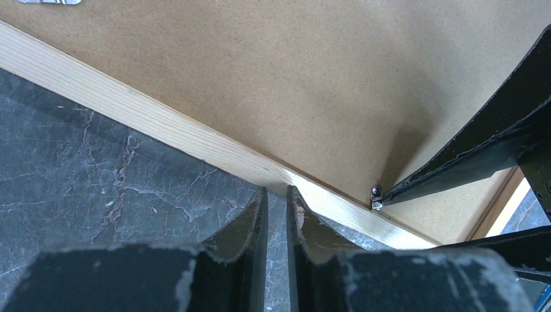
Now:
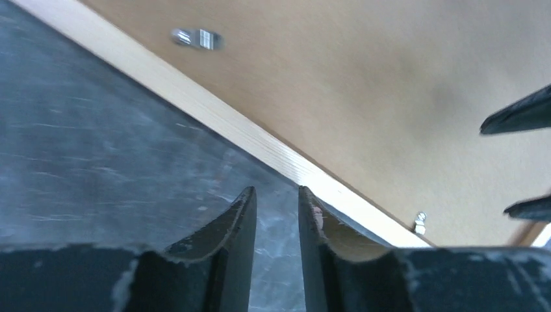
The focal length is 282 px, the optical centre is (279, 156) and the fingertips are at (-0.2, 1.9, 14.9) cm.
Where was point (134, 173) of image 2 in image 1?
[13, 170]
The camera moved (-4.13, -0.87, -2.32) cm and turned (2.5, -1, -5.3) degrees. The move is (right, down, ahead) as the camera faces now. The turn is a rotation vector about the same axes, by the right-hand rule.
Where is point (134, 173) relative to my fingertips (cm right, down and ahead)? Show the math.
Same point in image 1: (13, 170)
Lens distortion: small
With the camera's turn undone = (13, 170) rotated by (-2.5, 1, 5.3) degrees = (21, 158)
Shift in x = 21 - 134 = -113 px
Pixels from centre = 21 - 279 = -258 px
Depth = (focal length * move right - pixels from centre * move ahead) / shift = (282 * (-4.13) - (-258) * (-2.32)) / (-113) = (-1164.66 - 598.56) / (-113) = -1763.22 / (-113) = 15.6 cm
Right of the camera = (x - centre x) * depth / focal length = (134 - 279) * 15.6 / 282 = -8.0 cm
Down from the camera = (y - centre y) * depth / focal length = (173 - 156) * 15.6 / 282 = 0.9 cm
Offset = (right, down, depth) - fingertips = (-8.0, 0.9, 15.6) - (-0.2, 1.9, 14.9) = (-7.8, -1.0, 0.7) cm
Would the fingertips close on that exact spot? no
